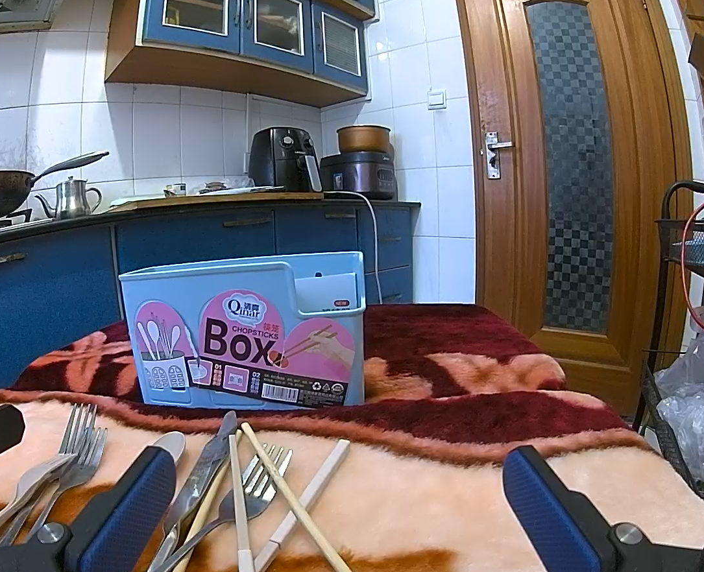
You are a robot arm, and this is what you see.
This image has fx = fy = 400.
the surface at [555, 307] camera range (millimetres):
1347
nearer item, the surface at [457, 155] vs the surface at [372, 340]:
surface at [372, 340]
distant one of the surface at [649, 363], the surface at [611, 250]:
surface at [611, 250]
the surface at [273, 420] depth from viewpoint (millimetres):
259
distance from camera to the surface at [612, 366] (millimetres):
1221
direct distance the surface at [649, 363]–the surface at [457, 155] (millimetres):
1222
